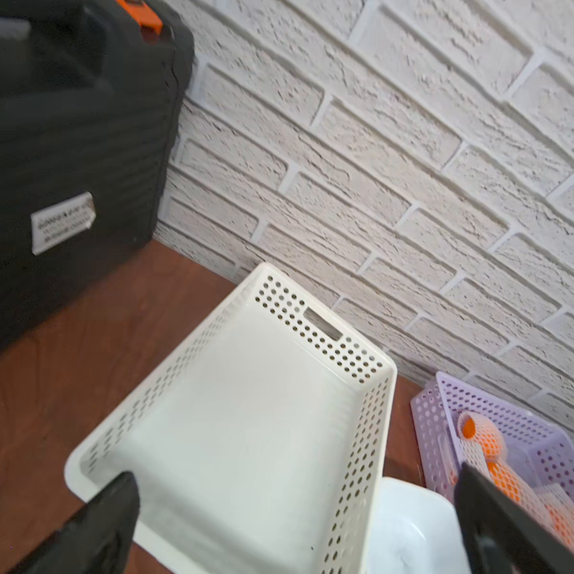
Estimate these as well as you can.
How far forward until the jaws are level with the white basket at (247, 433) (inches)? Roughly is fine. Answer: For the fingertips to be even with the white basket at (247, 433), the arm must advance 9 in.
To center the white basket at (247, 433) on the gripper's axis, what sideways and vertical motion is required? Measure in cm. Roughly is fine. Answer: To center the white basket at (247, 433) on the tool axis, the gripper moves 6 cm to the left and 23 cm down.
